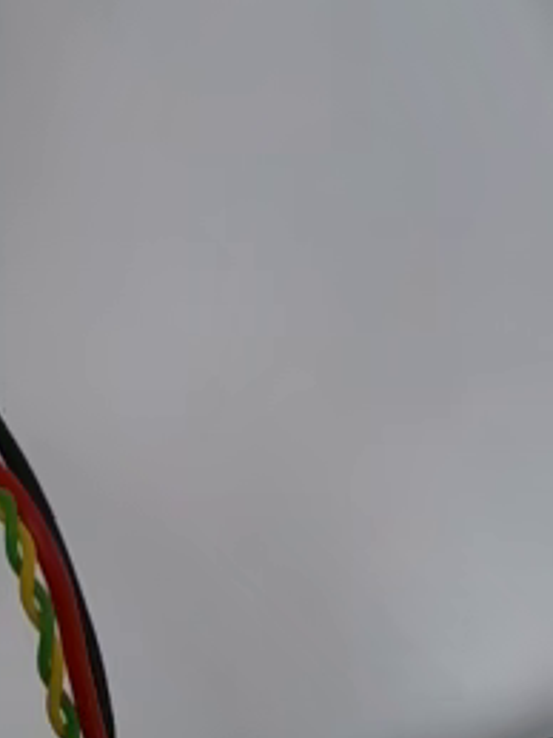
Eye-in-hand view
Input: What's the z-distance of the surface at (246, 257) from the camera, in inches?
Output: Roughly 8.0 inches from the viewpoint.
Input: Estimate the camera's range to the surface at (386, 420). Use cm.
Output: Its depth is about 21.3 centimeters.
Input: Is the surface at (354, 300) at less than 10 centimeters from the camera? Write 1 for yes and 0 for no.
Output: 0
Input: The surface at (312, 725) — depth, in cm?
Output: I'd say 23.2 centimeters.
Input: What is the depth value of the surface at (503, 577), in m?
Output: Depth: 0.223 meters.
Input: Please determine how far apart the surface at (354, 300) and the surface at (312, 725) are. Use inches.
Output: ~3.5 inches
